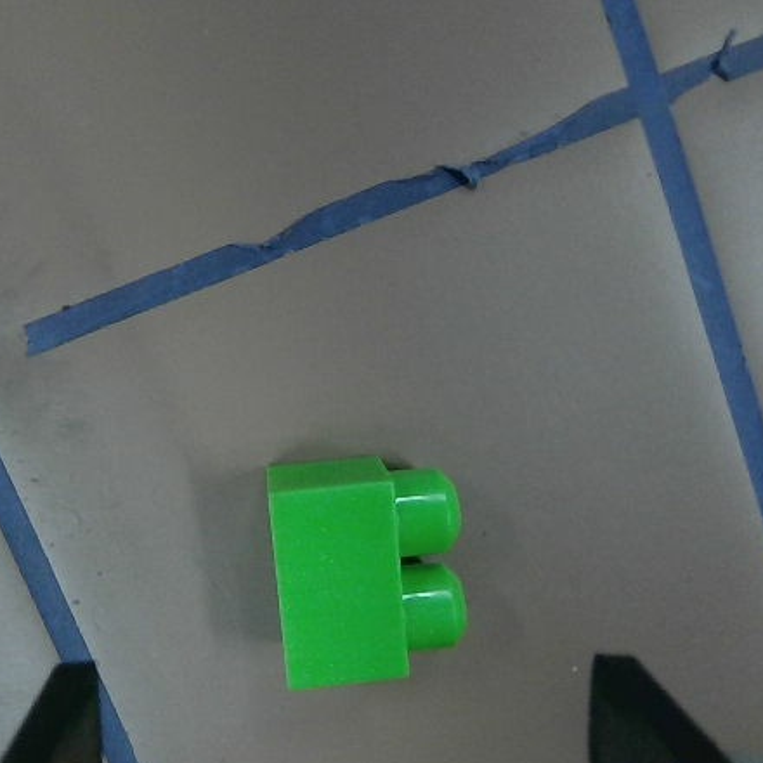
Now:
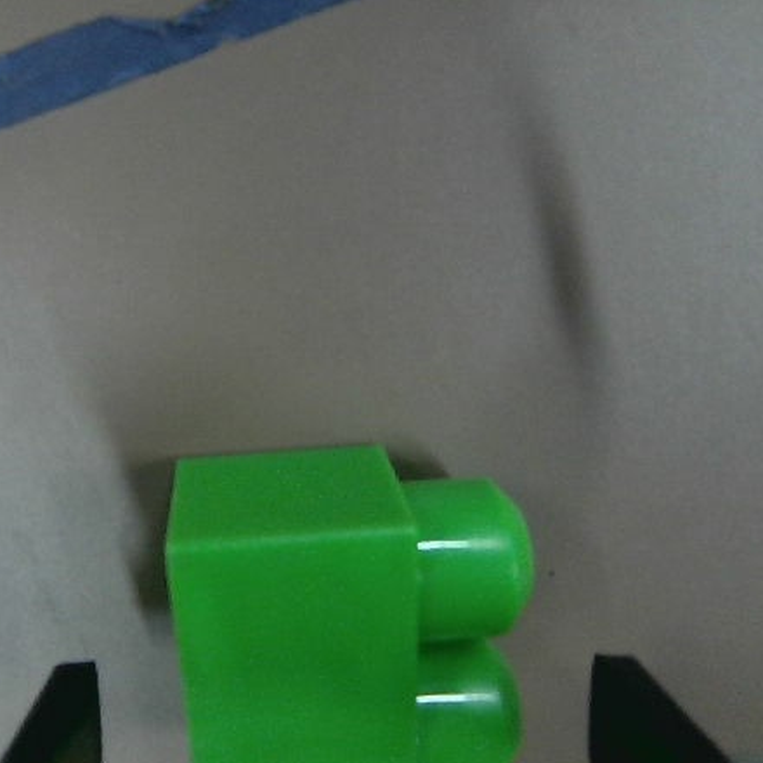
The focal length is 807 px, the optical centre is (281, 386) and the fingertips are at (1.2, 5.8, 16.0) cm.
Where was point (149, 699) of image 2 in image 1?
[248, 618]
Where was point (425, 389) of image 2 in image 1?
[399, 422]
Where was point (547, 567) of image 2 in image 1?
[479, 530]
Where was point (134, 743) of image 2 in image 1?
[240, 653]
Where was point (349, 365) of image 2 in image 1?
[358, 410]
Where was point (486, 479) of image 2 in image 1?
[435, 469]
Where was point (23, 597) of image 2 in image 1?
[176, 547]
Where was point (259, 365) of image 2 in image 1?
[310, 412]
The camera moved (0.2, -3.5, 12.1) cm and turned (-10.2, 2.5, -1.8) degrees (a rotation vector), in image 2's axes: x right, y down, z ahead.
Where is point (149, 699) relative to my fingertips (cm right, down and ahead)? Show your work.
Same point in image 1: (248, 618)
Lens distortion: small
Without the rotation = (248, 618) rotated by (10.2, -2.5, 1.8) degrees = (209, 467)
Shift in y = 467 - 699 = -232 px
Pixels from centre = 467 - 386 = 81 px
Depth = (focal length * move down - pixels from centre * move ahead) / shift = (807 * (-3.5) - 81 * 12.1) / (-232) = (-2824.5 - 980.1) / (-232) = -3804.6 / (-232) = 16.4 cm
Right of the camera = (x - centre x) * depth / focal length = (149 - 281) * 16.4 / 807 = -2.7 cm
Down from the camera = (y - centre y) * depth / focal length = (699 - 386) * 16.4 / 807 = 6.4 cm
Offset = (right, down, depth) - fingertips = (-2.7, 6.4, 16.4) - (1.2, 5.8, 16.0) = (-3.9, 0.6, 0.4) cm
Between the fingers? maybe
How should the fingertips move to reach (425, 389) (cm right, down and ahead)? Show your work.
Same point in image 1: (399, 422)
Lens distortion: small
Without the rotation = (399, 422) rotated by (10.2, -2.5, 1.8) degrees = (365, 281)
Shift in y = 281 - 389 = -108 px
Pixels from centre = 281 - 386 = -105 px
Depth = (focal length * move down - pixels from centre * move ahead) / shift = (807 * (-3.5) - (-105) * 12.1) / (-108) = (-2824.5 - (-1270.5)) / (-108) = -1554 / (-108) = 14.4 cm
Right of the camera = (x - centre x) * depth / focal length = (425 - 281) * 14.4 / 807 = 2.6 cm
Down from the camera = (y - centre y) * depth / focal length = (389 - 386) * 14.4 / 807 = 0.1 cm
Offset = (right, down, depth) - fingertips = (2.6, 0.1, 14.4) - (1.2, 5.8, 16.0) = (1.4, -5.7, -1.6) cm
Between the fingers? no
